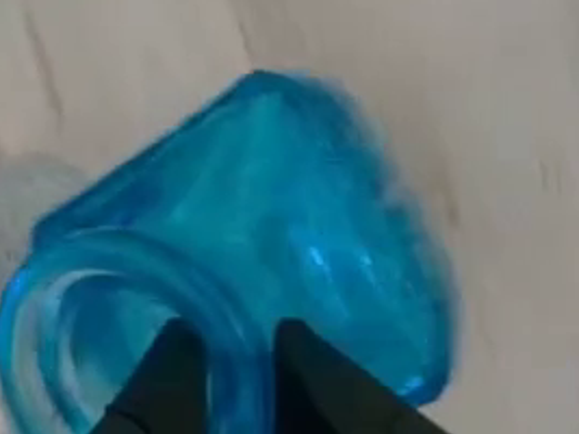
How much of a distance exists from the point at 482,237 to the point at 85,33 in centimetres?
14.3

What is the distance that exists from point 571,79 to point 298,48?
77mm

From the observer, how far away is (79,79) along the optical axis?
233 millimetres

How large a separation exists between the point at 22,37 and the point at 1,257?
0.09 m

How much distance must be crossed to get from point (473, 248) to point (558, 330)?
3.5cm

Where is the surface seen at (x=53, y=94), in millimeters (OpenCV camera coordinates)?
(-82, -42, 235)

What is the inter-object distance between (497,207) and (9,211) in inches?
5.58

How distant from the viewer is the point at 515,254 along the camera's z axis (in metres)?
0.22

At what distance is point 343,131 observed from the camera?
0.22 m

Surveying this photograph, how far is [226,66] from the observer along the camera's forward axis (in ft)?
0.74

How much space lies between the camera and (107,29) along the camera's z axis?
0.23m

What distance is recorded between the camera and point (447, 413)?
22.9cm

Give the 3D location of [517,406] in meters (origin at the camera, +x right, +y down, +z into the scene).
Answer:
(0.069, 0.059, 0.227)

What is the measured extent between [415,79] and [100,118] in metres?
0.10

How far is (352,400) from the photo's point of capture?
3.19 inches

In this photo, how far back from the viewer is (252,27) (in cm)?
22.2

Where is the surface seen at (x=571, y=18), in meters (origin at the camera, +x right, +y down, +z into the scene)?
(0.077, -0.055, 0.209)

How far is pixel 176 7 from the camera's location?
0.737 feet
